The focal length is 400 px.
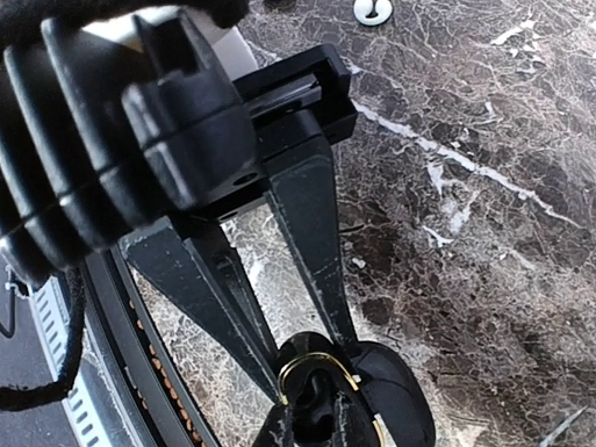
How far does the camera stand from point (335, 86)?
0.120m

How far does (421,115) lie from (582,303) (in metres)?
0.144

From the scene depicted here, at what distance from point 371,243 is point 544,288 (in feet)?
0.324

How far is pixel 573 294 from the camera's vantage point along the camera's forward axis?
0.170 metres

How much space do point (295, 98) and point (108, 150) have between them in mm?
90

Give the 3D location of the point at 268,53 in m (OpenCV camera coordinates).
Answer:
(-0.023, -0.131, 0.290)

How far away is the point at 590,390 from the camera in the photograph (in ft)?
0.500

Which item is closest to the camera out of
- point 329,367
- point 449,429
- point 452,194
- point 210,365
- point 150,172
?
point 150,172

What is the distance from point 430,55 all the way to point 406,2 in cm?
5.6

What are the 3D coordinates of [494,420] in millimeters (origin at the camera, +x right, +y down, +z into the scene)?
(99, 101, 168)

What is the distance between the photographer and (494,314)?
7.25 inches

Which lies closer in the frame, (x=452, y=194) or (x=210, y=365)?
(x=452, y=194)

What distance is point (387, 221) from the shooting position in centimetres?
22.0

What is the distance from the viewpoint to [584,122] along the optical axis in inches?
7.41

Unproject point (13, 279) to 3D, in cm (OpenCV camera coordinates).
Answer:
(-29.2, 5.8, 33.6)

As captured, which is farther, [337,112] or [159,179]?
[337,112]

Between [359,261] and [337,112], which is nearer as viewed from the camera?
[337,112]

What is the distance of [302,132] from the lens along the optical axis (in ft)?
0.359

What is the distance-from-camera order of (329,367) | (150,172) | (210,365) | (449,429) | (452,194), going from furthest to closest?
(210,365) → (452,194) → (449,429) → (329,367) → (150,172)

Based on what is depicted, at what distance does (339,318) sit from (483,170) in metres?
0.138

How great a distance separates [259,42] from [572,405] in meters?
0.326

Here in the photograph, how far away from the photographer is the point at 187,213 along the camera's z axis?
0.118 meters

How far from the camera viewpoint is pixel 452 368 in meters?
0.185
